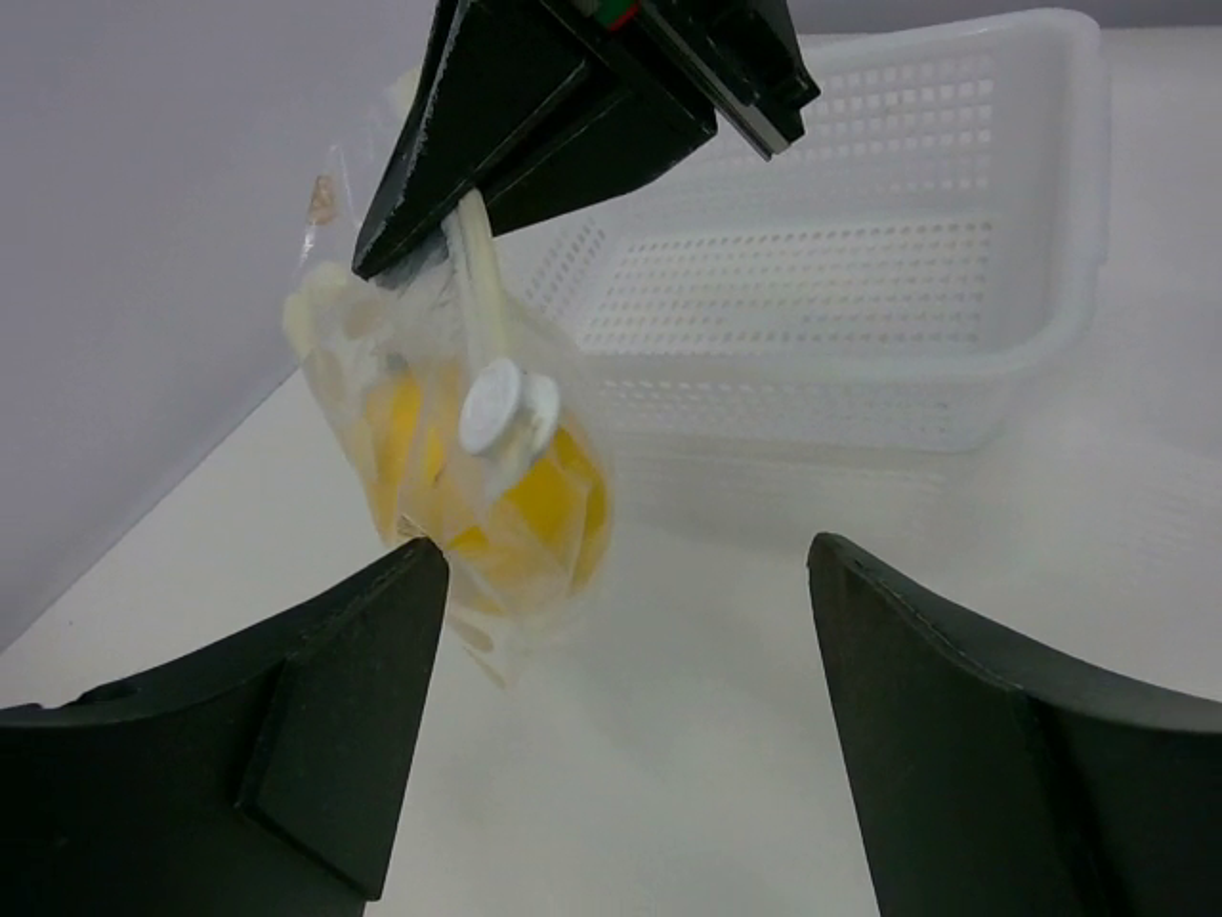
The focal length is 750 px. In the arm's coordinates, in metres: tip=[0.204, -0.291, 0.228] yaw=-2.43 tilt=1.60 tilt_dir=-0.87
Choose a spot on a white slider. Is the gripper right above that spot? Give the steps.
White slider: pixel (506, 411)
Going straight down, the gripper lands at: (625, 555)
Gap right in the picture ≈ -0.004 m
Gap up in the picture ≈ 0.000 m
Picture right, in the arm's axes = (cos(yaw), sin(yaw)) = (cos(-2.43), sin(-2.43)) = (-0.757, -0.653)
Picture up, in the arm's axes = (-sin(yaw), cos(yaw)) = (0.653, -0.757)
Move = gap right · picture right + gap up · picture up = -0.004 · (-0.757, -0.653) + 0.000 · (0.653, -0.757) = (0.003, 0.003) m
Goal = tip + move = (0.204, -0.291) + (0.003, 0.003) = (0.207, -0.288) m
Length of the move = √(0.003² + 0.003²) = 0.004 m
Lined up (within 0.02 m)? 0.004 < 0.02, so yes
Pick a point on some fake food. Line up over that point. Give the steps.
Fake food: pixel (554, 507)
Going straight down, the gripper lands at: (625, 555)
Gap right in the picture ≈ -0.019 m
Gap up in the picture ≈ 0.022 m
Picture right, in the arm's axes = (cos(yaw), sin(yaw)) = (cos(-2.43), sin(-2.43)) = (-0.757, -0.653)
Picture up, in the arm's axes = (-sin(yaw), cos(yaw)) = (0.653, -0.757)
Move = gap right · picture right + gap up · picture up = -0.019 · (-0.757, -0.653) + 0.022 · (0.653, -0.757) = (0.029, -0.004) m
Goal = tip + move = (0.204, -0.291) + (0.029, -0.004) = (0.233, -0.295) m
Length of the move = √(0.029² + (-0.004)²) = 0.029 m
Lined up before the move (within 0.02 m)? 0.029 ≥ 0.02, so no
